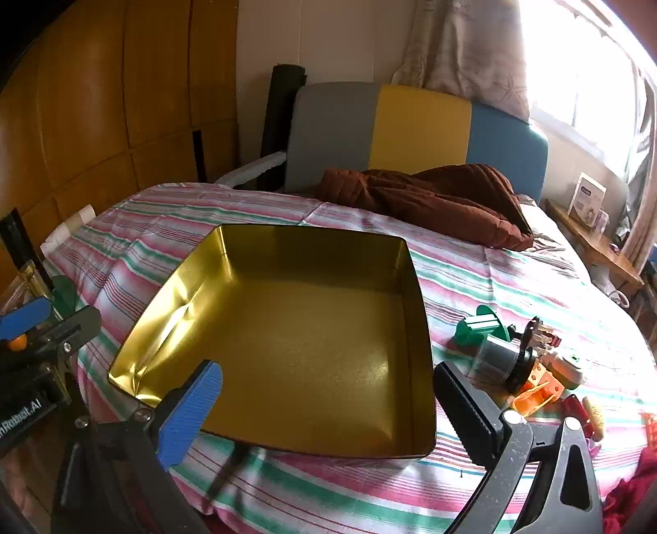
> In this picture, how far from the camera is the point at (298, 95)?
Around 88.5 cm
> Depth to the striped bed cover at (164, 214), please.
Around 52.1 cm
> Could you estimate how far the open gold metal tin at (296, 353) is from the camera?
Around 25.3 cm
> Order the brown quilt at (431, 201) and the green spool at (478, 327) by distance to the camera: which is closest?
The green spool
> Distance from camera: which is greater, the point at (451, 353) or the point at (457, 193)?
The point at (457, 193)
